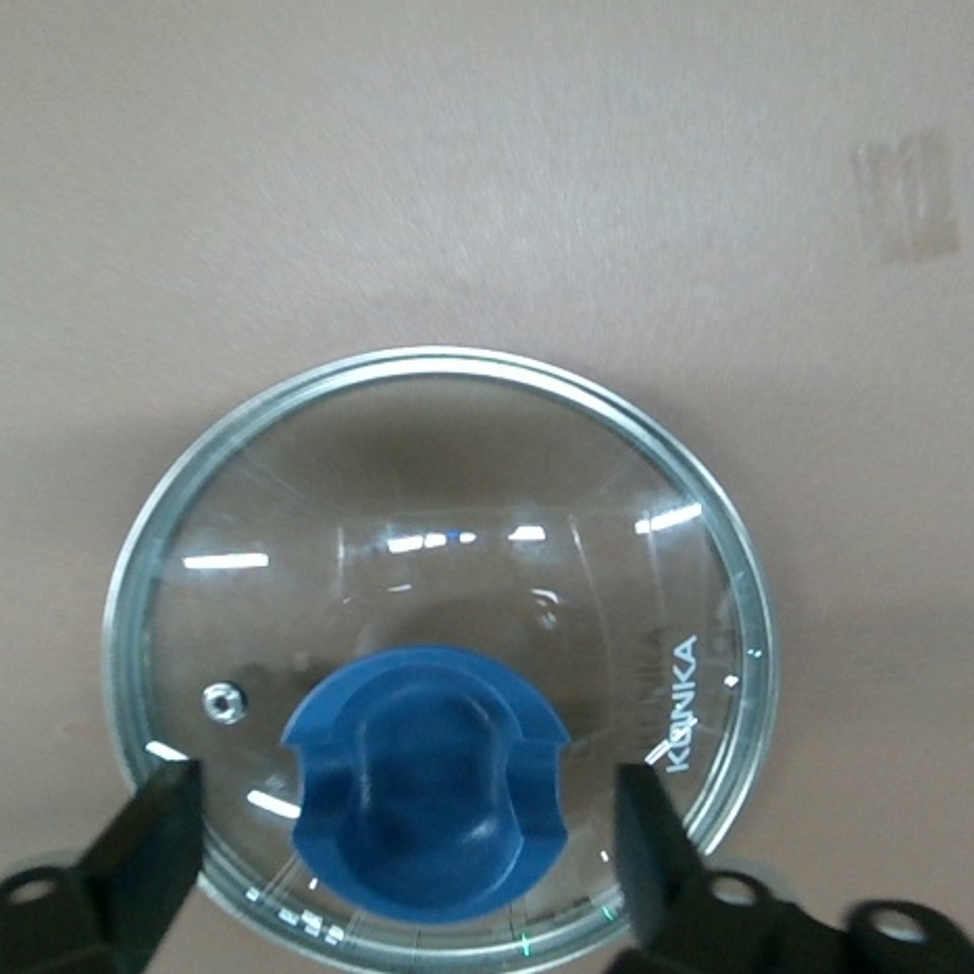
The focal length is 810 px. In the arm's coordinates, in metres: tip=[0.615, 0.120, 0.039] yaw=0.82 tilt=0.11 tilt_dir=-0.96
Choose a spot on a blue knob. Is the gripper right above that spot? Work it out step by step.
Blue knob: at (429, 818)
Spot straight below the gripper: (413, 776)
Gap right in the image: about 0.003 m
Gap up in the image: about -0.009 m
Image right, in the arm's axes = (cos(yaw), sin(yaw)) = (cos(0.82), sin(0.82)) = (0.682, 0.731)
Image up, in the arm's axes = (-sin(yaw), cos(yaw)) = (-0.731, 0.682)
Move = gap right * image right + gap up * image up = 0.003 * (0.682, 0.731) + (-0.009) * (-0.731, 0.682) = (0.009, -0.004) m
Target = tip + move = (0.615, 0.120) + (0.009, -0.004) = (0.624, 0.116) m
Distance to move = sqrt(0.009^2 + (-0.004)^2) = 0.010 m
Lined up (within 0.02 m)? 0.010 < 0.02, so yes
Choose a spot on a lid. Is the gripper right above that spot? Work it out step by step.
Lid: at (481, 504)
Spot straight below the gripper: (413, 776)
Gap right in the image: about 0.015 m
Gap up in the image: about 0.048 m
Image right, in the arm's axes = (cos(yaw), sin(yaw)) = (cos(0.82), sin(0.82)) = (0.682, 0.731)
Image up, in the arm's axes = (-sin(yaw), cos(yaw)) = (-0.731, 0.682)
Move = gap right * image right + gap up * image up = 0.015 * (0.682, 0.731) + 0.048 * (-0.731, 0.682) = (-0.025, 0.044) m
Target = tip + move = (0.615, 0.120) + (-0.025, 0.044) = (0.590, 0.164) m
Distance to move = sqrt((-0.025)^2 + 0.044^2) = 0.051 m
Lined up (within 0.02 m)? 0.051 >= 0.02, so no
